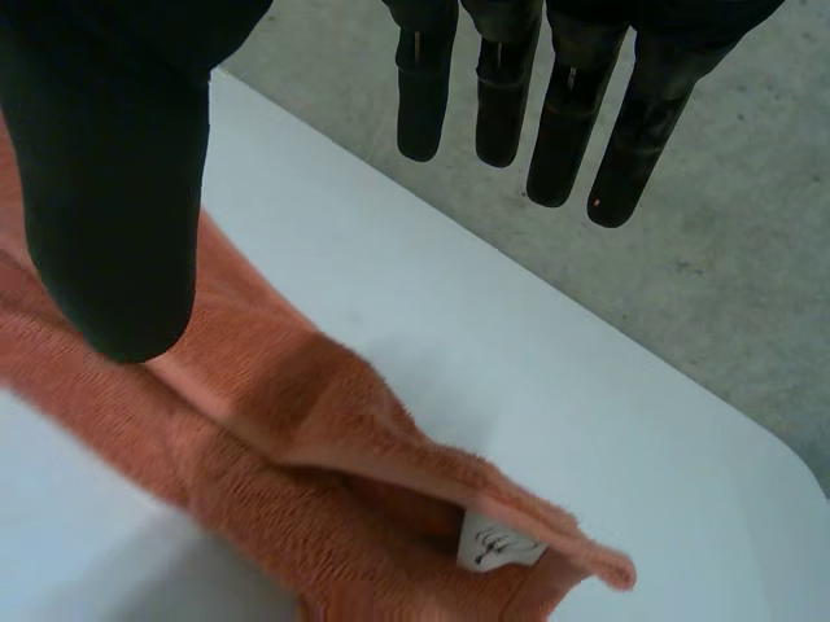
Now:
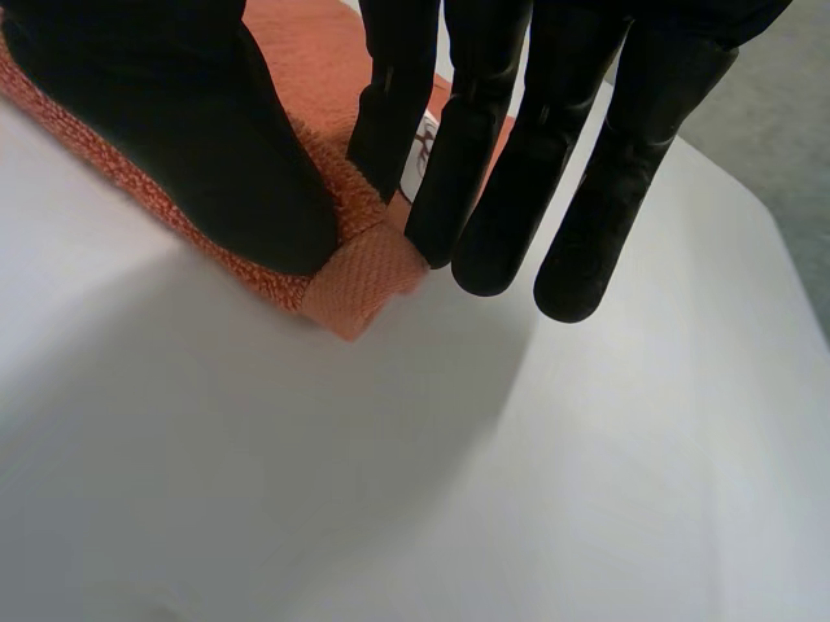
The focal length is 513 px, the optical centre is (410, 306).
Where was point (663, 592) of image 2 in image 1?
out of view
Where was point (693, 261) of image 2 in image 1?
[765, 592]
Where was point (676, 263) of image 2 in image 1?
[752, 605]
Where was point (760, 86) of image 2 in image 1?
[777, 350]
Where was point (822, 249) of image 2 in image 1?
out of view
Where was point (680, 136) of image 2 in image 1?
[706, 389]
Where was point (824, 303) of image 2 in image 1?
out of view
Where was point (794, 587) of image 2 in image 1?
out of view
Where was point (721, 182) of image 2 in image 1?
[758, 444]
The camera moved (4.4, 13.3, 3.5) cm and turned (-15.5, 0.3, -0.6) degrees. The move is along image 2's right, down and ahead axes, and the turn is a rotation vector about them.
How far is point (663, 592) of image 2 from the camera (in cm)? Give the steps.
In image 1: out of view, so can't triangulate
Depth by eye ~ 19.8 cm
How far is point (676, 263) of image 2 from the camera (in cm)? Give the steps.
In image 1: (752, 605)
Lens distortion: small
Corrected for the turn = (752, 605) rotated by (15.5, -0.3, 0.6) degrees = (710, 443)
Shift in y = 443 - 263 = 180 px
Pixels from centre = 443 - 306 = 137 px
Depth = (focal length * move down - pixels from centre * move ahead) / shift = (513 * 13.3 - 137 * 3.5) / 180 = (6822.9 - 479.5) / 180 = 6343.4 / 180 = 35.2 cm
